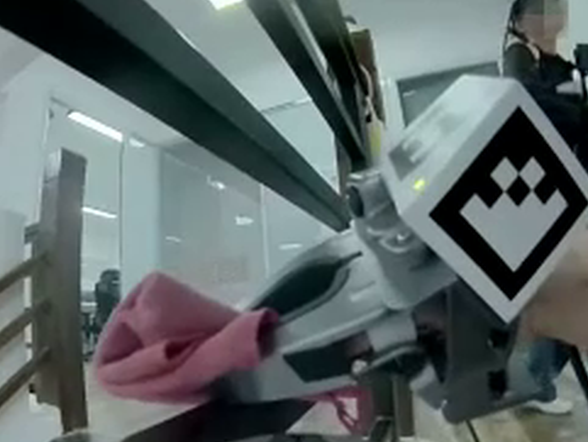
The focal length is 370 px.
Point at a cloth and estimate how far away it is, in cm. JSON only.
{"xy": [169, 338], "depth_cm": 17.1}
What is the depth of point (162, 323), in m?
0.171
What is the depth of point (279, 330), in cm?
17.7
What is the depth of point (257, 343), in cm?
16.5
